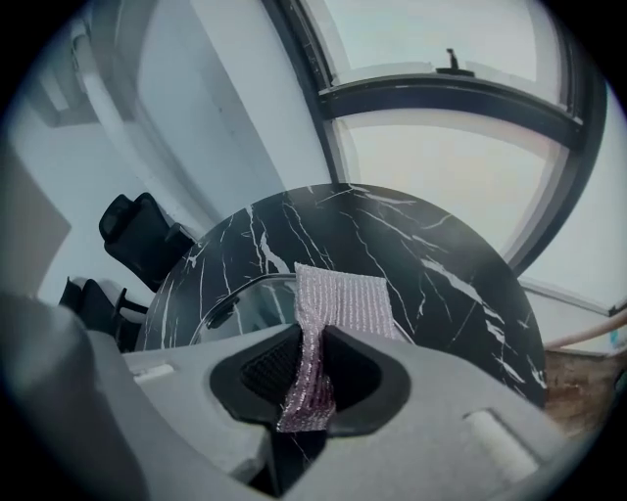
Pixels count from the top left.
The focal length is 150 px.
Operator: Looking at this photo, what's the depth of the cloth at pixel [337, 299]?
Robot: 117 millimeters
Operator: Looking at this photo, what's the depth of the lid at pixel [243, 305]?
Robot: 199 millimeters
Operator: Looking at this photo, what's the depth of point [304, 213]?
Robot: 297 millimeters
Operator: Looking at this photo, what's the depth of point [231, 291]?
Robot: 225 millimeters
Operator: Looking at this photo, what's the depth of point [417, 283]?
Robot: 143 millimeters
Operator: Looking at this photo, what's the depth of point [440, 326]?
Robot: 108 millimeters
